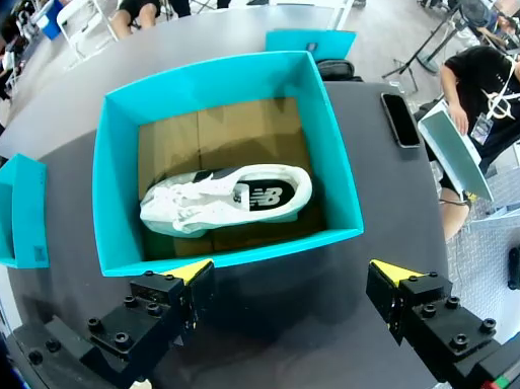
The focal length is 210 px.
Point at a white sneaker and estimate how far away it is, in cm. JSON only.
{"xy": [222, 199], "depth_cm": 27.7}
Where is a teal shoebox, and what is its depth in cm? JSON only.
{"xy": [117, 191], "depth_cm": 27.2}
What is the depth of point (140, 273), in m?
0.206
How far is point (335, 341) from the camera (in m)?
0.348
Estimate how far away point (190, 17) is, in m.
0.506
